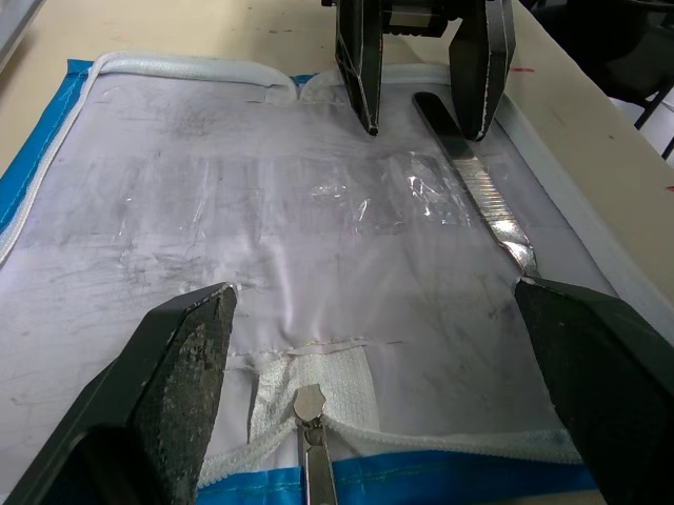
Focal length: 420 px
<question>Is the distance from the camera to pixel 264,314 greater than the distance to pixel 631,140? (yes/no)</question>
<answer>No</answer>
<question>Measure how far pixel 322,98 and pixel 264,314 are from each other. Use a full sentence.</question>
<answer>Between pixel 322,98 and pixel 264,314, the distance is 104 mm.</answer>
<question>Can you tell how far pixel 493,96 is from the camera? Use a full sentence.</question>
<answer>Pixel 493,96 has a depth from the camera of 143 mm.</answer>
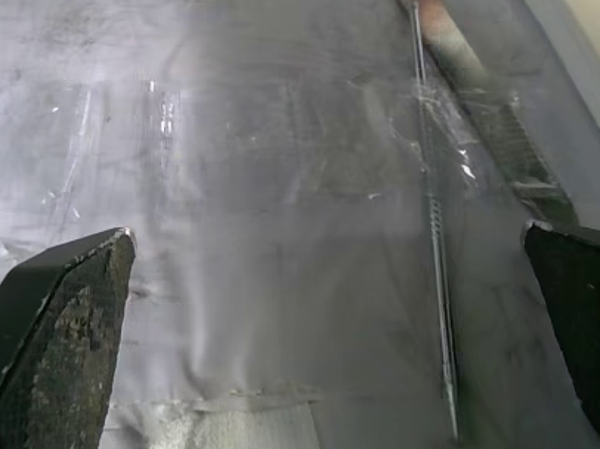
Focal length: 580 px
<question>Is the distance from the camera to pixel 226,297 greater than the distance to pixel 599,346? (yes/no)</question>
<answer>Yes</answer>
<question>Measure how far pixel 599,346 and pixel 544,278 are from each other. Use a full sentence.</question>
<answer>Between pixel 599,346 and pixel 544,278, the distance is 16 mm.</answer>
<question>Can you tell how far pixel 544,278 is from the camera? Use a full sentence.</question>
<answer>Pixel 544,278 has a depth from the camera of 94 mm.</answer>
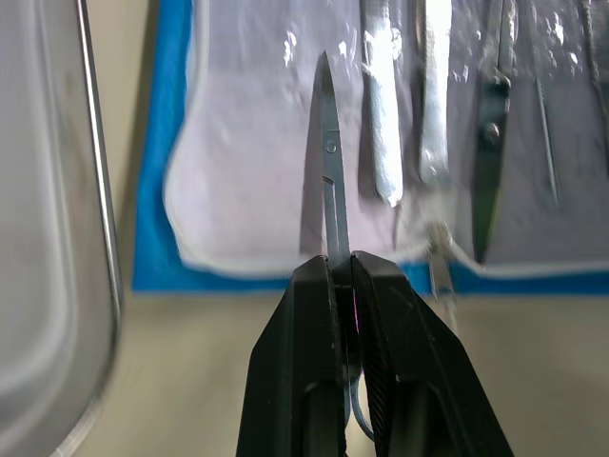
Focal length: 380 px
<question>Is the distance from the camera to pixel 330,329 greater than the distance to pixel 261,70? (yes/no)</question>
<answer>No</answer>
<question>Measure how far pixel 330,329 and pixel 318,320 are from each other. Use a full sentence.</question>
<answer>Between pixel 330,329 and pixel 318,320, the distance is 3 mm.</answer>
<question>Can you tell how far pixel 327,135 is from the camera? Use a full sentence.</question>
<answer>Pixel 327,135 has a depth from the camera of 122 mm.</answer>
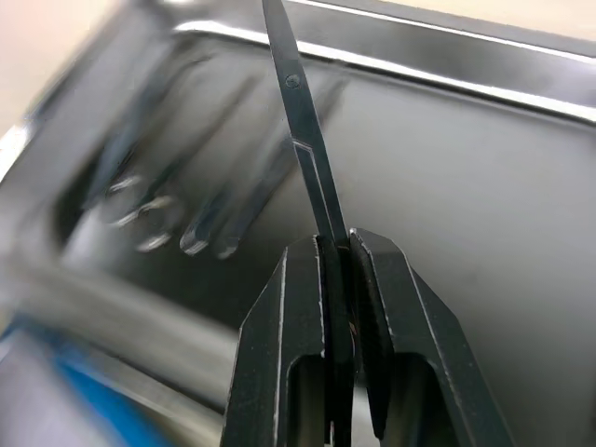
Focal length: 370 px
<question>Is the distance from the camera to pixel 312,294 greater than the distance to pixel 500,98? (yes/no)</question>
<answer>No</answer>
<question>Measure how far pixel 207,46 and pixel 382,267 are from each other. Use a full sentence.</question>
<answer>Between pixel 207,46 and pixel 382,267, the distance is 185 mm.</answer>
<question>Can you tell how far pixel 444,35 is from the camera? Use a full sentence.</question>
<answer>Pixel 444,35 has a depth from the camera of 171 mm.</answer>
